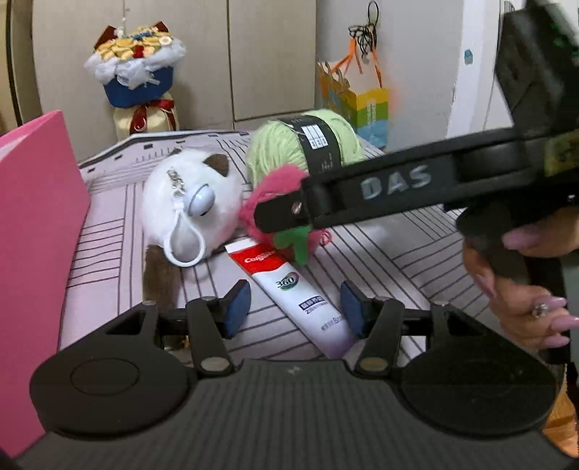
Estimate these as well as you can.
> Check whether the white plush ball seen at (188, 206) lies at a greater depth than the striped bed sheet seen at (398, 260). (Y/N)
N.
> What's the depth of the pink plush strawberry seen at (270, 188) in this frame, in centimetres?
17.9 centimetres.
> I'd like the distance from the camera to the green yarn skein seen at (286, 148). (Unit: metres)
0.205 metres.
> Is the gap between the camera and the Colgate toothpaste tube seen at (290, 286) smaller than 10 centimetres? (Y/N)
N.
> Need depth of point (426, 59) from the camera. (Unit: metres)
0.495 metres.
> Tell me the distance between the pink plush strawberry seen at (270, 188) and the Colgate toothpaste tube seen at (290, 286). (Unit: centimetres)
6.5 centimetres.
